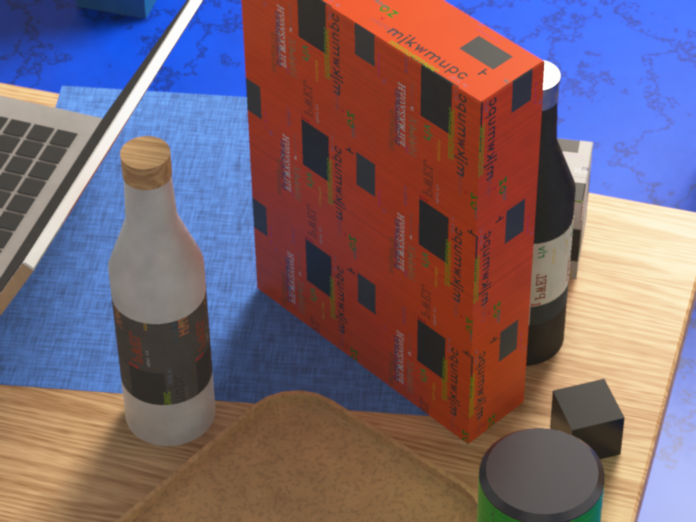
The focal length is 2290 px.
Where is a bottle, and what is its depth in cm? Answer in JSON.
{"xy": [159, 305], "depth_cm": 141.5}
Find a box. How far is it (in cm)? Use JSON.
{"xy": [399, 192], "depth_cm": 141.1}
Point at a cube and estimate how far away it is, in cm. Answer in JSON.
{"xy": [589, 416], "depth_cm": 147.3}
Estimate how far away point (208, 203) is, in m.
1.675
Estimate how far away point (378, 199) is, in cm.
143.2
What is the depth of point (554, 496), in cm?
132.9
